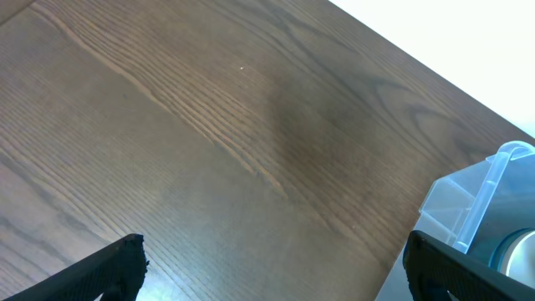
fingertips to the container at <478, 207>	29.1cm.
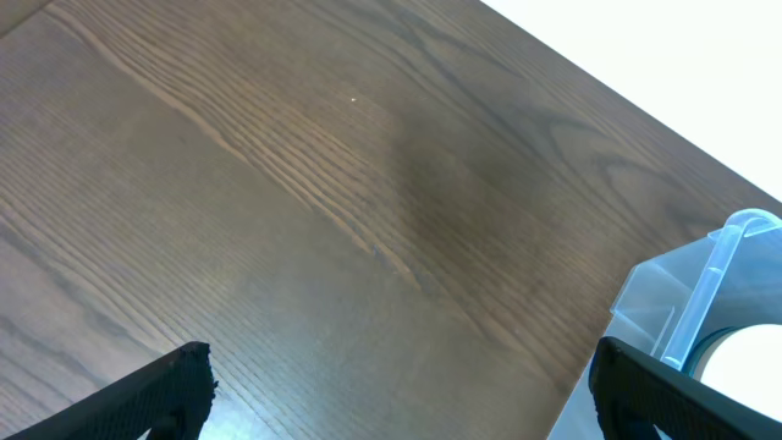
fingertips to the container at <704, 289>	30.0cm.
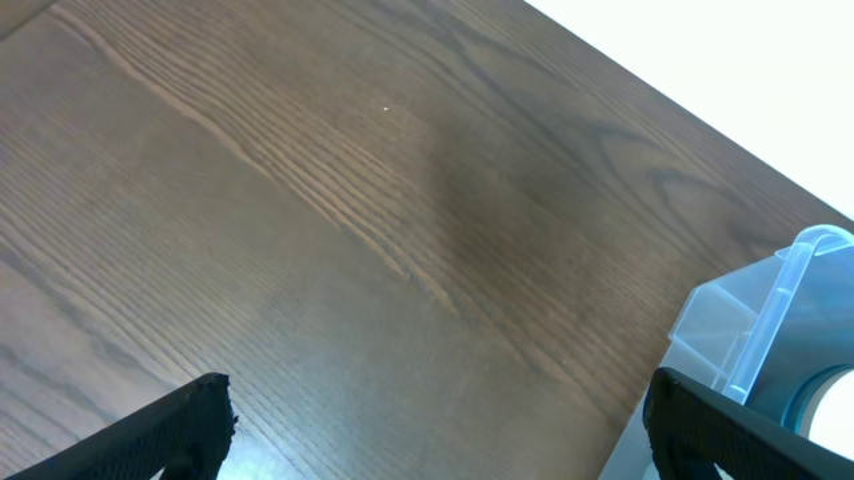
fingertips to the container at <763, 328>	30.1cm.
